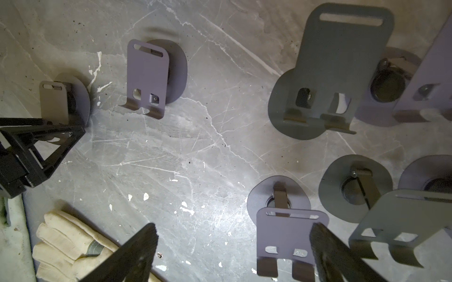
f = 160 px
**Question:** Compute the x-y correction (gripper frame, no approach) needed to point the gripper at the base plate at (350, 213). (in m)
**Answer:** To line the gripper up with the base plate at (350, 213) in its own frame, it should move 0.159 m right and 0.087 m down.

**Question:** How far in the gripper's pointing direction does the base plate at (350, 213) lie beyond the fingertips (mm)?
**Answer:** 89 mm.

